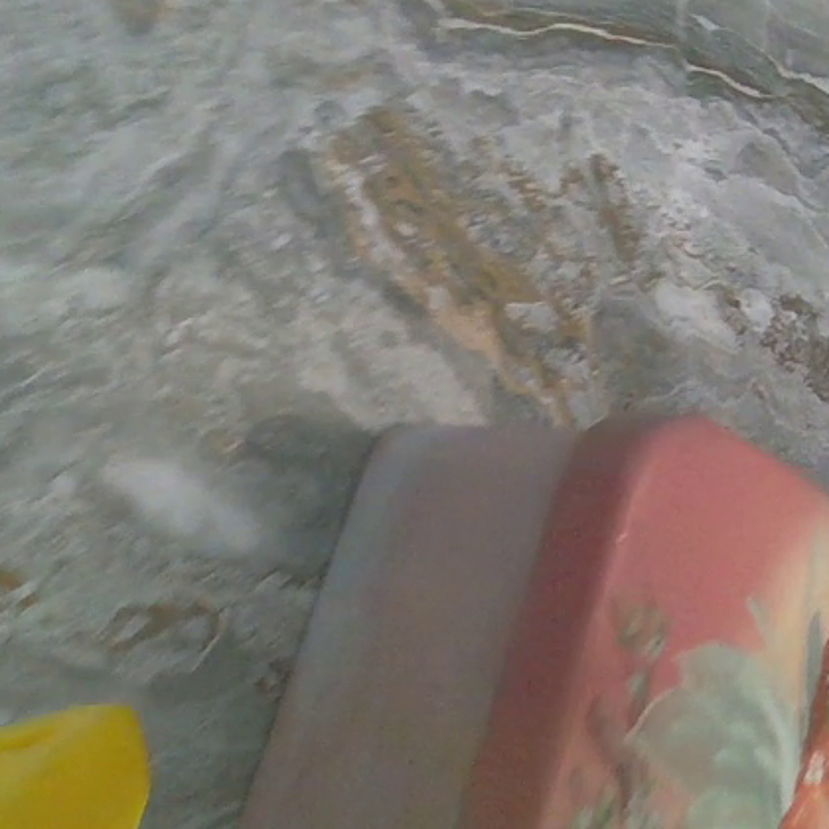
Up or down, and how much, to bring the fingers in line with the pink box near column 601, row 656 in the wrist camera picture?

up: 0.4 cm

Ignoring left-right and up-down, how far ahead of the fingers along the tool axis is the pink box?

1.3 cm

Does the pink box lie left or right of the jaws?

right

